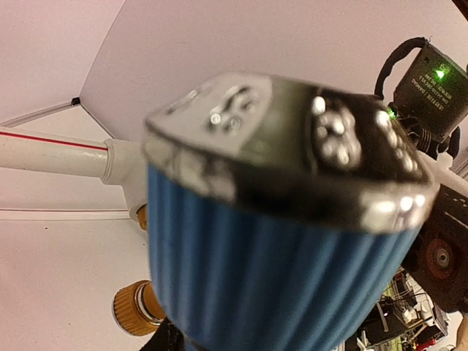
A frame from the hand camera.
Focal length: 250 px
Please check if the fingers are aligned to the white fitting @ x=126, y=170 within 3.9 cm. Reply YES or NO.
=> NO
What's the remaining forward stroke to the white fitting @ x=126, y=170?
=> Still 8.5 cm.
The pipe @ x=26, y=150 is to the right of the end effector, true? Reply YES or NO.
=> NO
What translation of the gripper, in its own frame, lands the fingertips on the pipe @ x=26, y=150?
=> It's 12.1 cm to the left, 4.9 cm up and 4.6 cm forward.
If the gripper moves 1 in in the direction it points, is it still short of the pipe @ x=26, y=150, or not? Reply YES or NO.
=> YES
